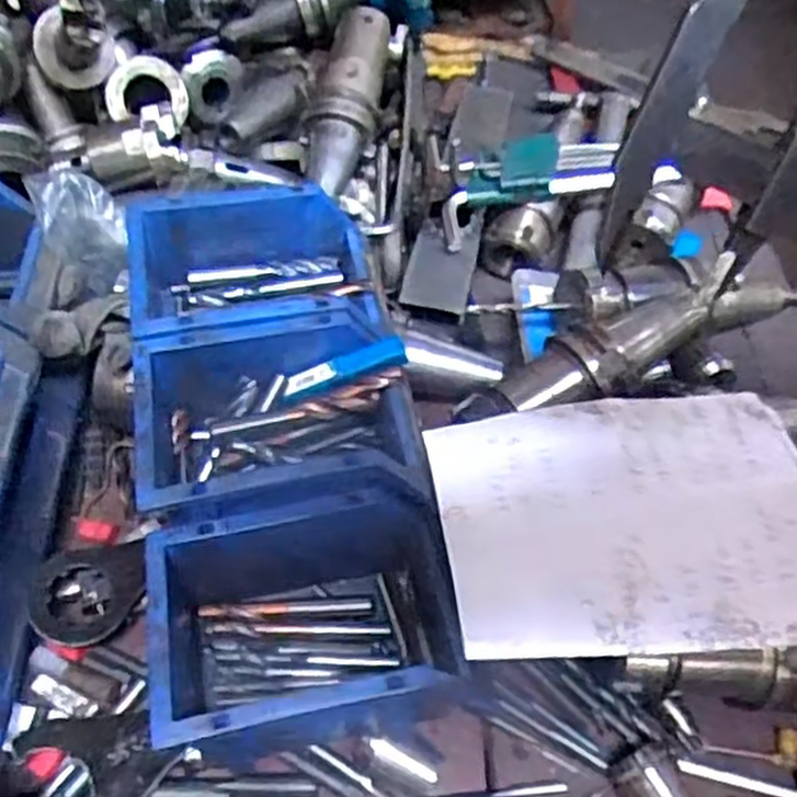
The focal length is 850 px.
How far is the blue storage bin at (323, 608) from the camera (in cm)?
41.7
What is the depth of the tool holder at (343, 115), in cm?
65.0
